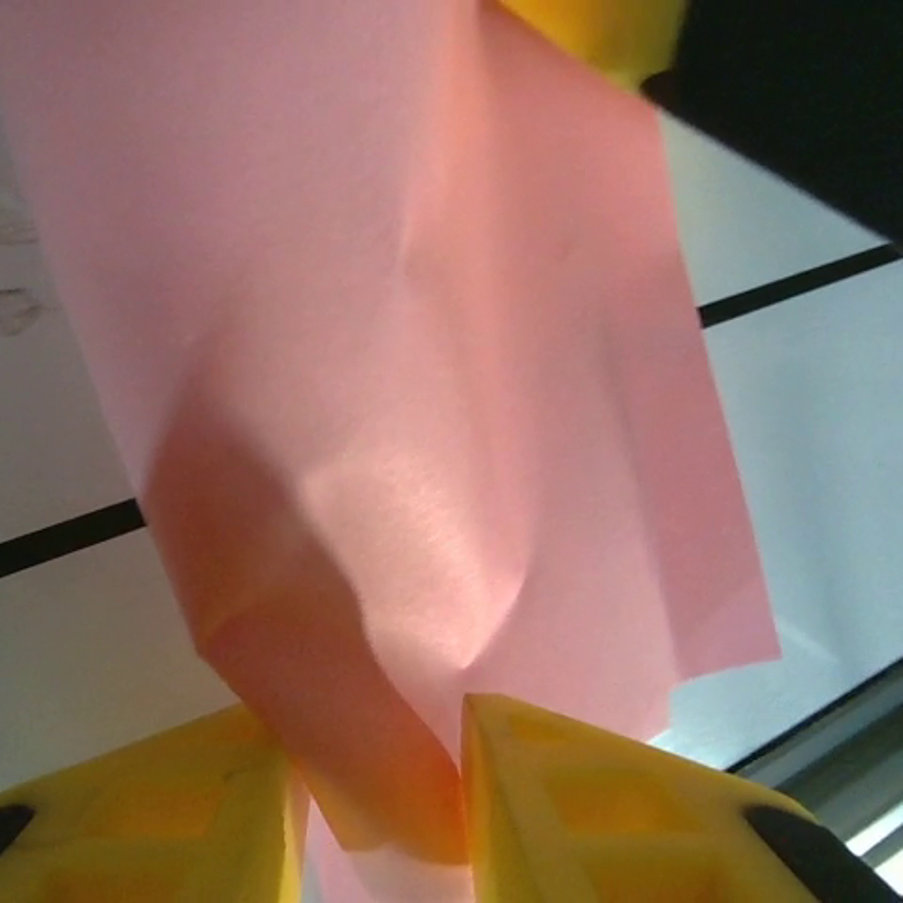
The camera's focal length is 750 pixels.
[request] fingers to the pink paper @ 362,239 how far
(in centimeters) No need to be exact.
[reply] 6
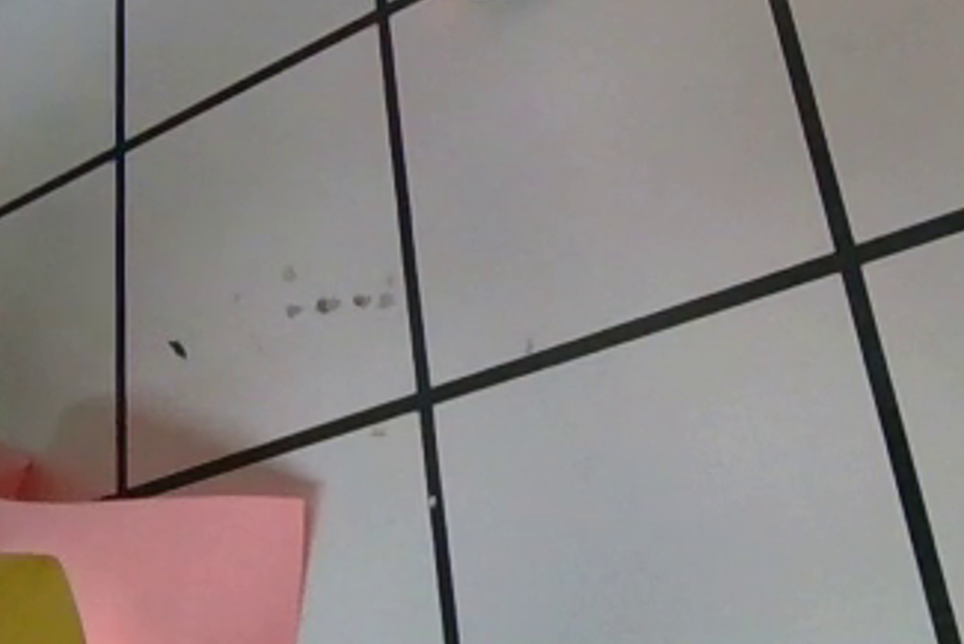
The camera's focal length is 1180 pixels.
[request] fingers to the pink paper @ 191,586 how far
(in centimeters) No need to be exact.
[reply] 22
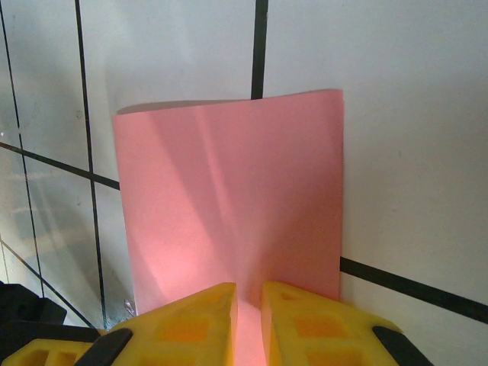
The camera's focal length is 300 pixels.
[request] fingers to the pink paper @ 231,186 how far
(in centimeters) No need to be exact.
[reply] 3
